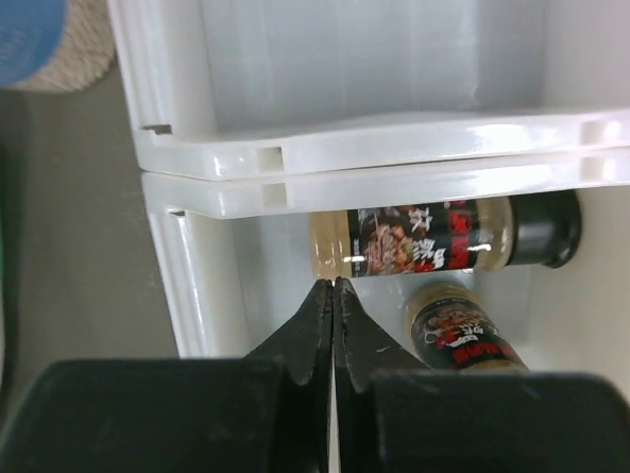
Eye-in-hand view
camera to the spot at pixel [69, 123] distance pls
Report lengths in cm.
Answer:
Roughly 18.7 centimetres from the viewpoint.
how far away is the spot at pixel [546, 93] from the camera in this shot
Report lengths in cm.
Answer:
17.8 centimetres.
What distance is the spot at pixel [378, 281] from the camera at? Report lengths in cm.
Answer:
Somewhere near 20.4 centimetres.
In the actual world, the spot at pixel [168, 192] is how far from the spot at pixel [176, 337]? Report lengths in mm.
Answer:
Best guess: 64 millimetres.
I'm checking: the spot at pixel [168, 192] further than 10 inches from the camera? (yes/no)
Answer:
no
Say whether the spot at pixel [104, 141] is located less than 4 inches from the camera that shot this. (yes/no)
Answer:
no
